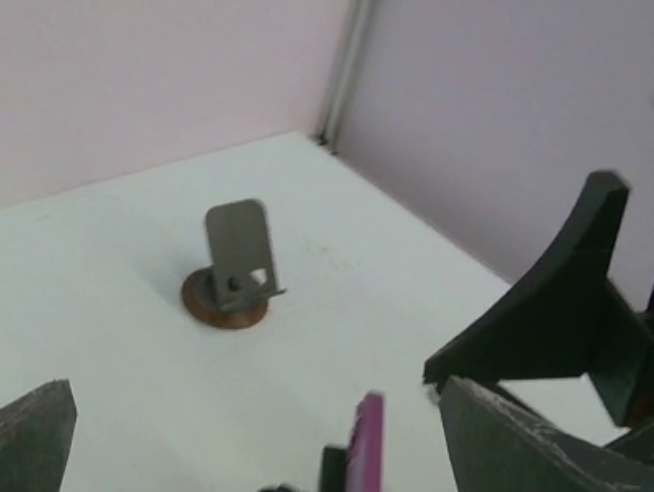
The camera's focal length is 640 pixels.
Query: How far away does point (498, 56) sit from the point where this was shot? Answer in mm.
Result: That's 829 millimetres.
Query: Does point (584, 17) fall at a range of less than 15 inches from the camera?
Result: No.
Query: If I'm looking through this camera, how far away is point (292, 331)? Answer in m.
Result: Around 0.658 metres.
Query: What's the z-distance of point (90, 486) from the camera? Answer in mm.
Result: 465 millimetres.
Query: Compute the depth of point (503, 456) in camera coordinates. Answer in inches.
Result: The camera is 4.3 inches from point (503, 456).
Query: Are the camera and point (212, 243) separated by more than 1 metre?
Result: No.
